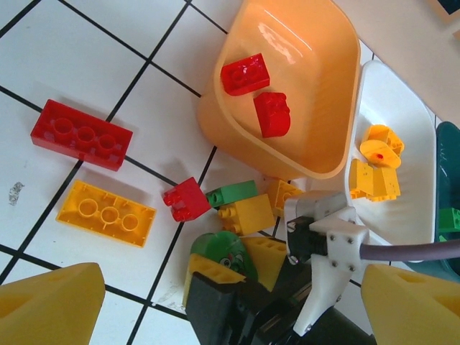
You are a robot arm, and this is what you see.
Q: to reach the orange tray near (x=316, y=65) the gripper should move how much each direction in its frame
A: right by 0.120 m; up by 0.033 m; forward by 0.357 m
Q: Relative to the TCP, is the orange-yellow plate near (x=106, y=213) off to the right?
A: no
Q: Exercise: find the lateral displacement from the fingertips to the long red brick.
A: left by 0.114 m
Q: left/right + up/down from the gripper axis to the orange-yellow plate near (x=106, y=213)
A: left by 0.094 m; down by 0.049 m
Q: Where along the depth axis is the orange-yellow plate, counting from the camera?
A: 0.214 m
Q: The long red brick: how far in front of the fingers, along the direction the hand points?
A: 0.136 m
